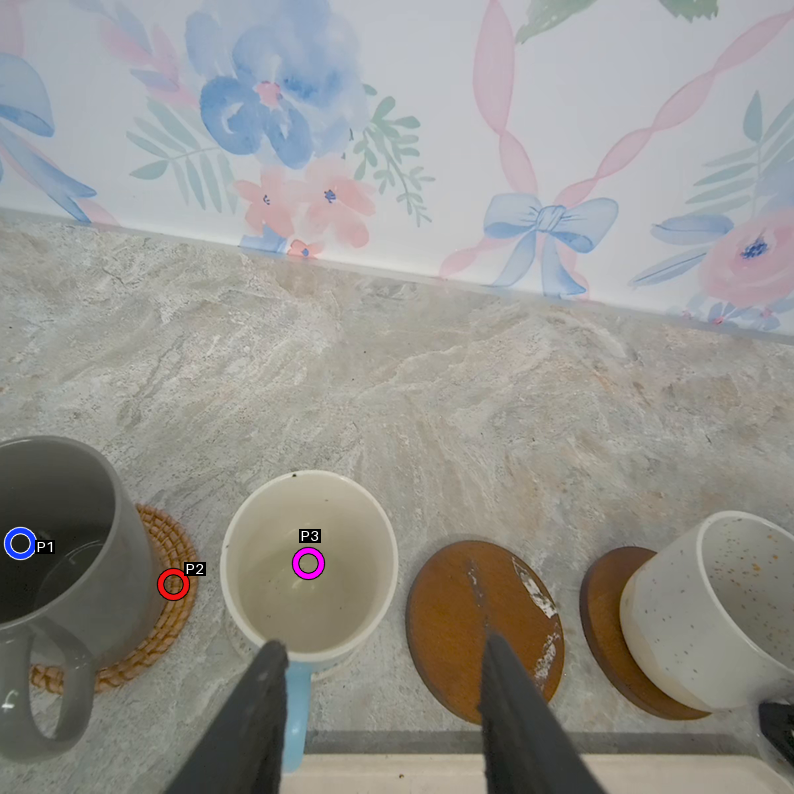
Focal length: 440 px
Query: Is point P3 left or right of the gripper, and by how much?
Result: 43 mm left, roughly.
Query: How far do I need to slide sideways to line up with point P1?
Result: About 189 mm left, I think.
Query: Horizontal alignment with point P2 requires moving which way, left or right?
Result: I'm going with left.
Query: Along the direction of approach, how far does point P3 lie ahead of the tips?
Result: That'd be 164 mm.
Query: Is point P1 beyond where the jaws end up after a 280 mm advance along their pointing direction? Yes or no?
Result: no
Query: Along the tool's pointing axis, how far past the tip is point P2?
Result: Estimated 152 mm.
